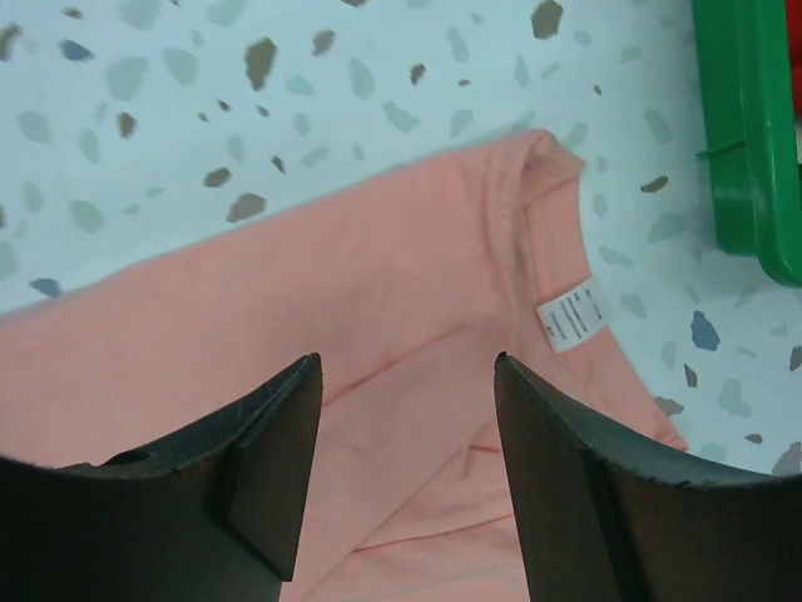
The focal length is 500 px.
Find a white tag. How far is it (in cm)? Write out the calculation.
Pixel: (572, 316)
Opposite edges: (546, 332), (603, 300)
Size in pixels = √((603 − 546)² + (332 − 300)²) = 65 px
Actual size ≈ 3.3 cm
Depth = focal length × actual size ÷ size in pixels = 500 × 3.3 ÷ 65 = 25.4 cm
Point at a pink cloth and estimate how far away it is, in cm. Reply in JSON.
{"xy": [410, 276], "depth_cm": 24.4}
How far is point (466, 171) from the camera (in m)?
0.228
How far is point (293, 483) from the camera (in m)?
0.114
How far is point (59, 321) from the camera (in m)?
0.247
